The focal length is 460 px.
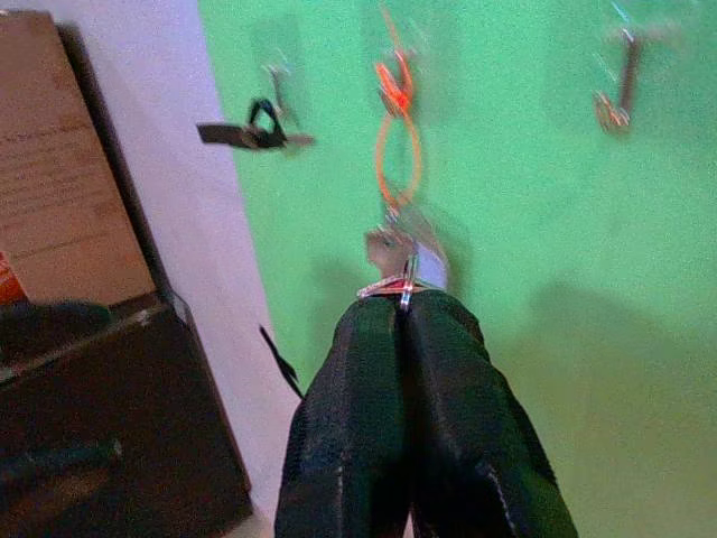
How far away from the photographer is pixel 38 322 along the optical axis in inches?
7.63

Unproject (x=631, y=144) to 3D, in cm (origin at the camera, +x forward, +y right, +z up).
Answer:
(12.2, 7.4, 3.2)

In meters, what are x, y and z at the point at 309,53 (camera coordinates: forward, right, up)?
(0.222, -0.023, 0.103)

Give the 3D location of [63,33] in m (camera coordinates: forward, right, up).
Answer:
(0.640, -0.413, 0.324)

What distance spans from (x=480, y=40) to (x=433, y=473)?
0.137 meters

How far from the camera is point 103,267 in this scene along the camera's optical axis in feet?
2.207

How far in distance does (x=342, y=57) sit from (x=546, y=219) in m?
0.117

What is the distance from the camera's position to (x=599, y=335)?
15.1 centimetres

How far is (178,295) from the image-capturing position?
72.2 cm

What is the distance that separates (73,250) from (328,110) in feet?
1.889

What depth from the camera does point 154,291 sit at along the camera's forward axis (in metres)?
0.724

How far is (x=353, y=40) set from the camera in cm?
19.4

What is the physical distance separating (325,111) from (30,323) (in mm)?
164

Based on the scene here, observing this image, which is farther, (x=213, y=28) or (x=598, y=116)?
(x=213, y=28)

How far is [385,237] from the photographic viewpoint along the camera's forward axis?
21.1 centimetres

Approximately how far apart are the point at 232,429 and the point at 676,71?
2.774 feet

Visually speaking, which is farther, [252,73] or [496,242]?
[252,73]

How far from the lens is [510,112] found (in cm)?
14.8

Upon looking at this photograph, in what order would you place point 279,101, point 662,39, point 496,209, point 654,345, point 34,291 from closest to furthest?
point 662,39 → point 654,345 → point 496,209 → point 279,101 → point 34,291

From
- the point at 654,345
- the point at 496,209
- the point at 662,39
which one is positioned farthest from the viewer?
the point at 496,209

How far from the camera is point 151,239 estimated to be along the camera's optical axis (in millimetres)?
710

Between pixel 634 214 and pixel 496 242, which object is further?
pixel 496 242

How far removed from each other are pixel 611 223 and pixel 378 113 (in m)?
0.107
